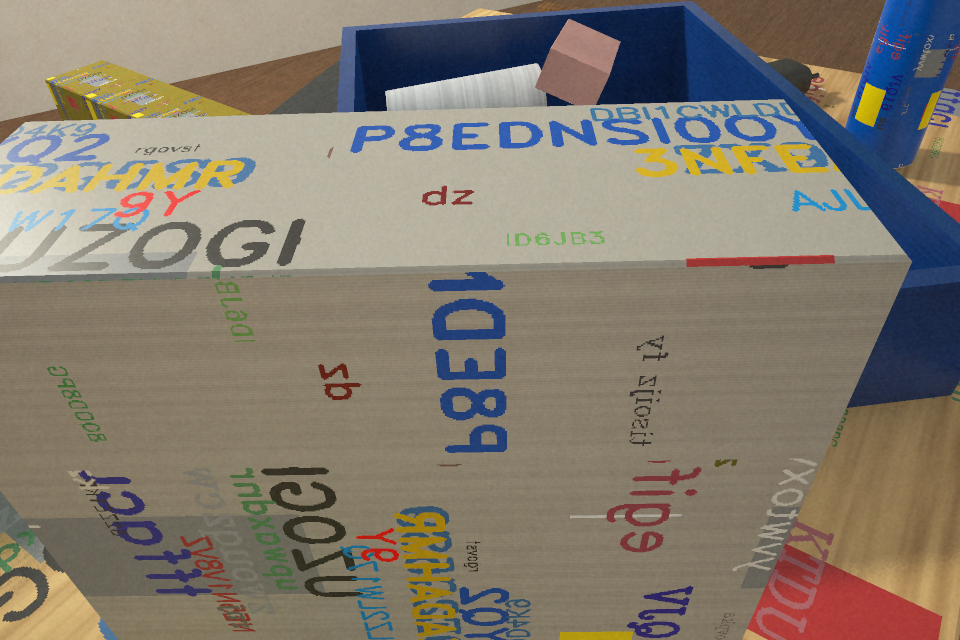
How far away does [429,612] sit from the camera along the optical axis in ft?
0.582

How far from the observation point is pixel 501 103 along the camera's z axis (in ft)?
1.622

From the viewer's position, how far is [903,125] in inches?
19.52

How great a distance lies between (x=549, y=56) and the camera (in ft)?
1.523

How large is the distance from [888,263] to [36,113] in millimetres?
3043

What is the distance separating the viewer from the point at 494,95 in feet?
1.624

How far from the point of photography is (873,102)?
1.634ft

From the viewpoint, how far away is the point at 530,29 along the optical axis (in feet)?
1.945

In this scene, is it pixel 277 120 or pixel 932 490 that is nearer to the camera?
pixel 277 120

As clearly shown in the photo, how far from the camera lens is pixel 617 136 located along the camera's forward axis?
13.9 centimetres

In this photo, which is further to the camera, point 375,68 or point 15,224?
point 375,68

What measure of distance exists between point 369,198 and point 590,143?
0.148ft

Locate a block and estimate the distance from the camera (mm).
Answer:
(578, 64), 463 mm

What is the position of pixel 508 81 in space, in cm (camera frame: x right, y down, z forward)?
(2.0, -17.0, 49.8)

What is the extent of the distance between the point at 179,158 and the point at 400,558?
9.8 centimetres

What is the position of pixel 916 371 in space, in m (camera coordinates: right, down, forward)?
(0.209, 0.025, 0.336)

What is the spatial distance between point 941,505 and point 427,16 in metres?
3.175

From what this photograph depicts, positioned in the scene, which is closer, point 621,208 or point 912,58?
point 621,208
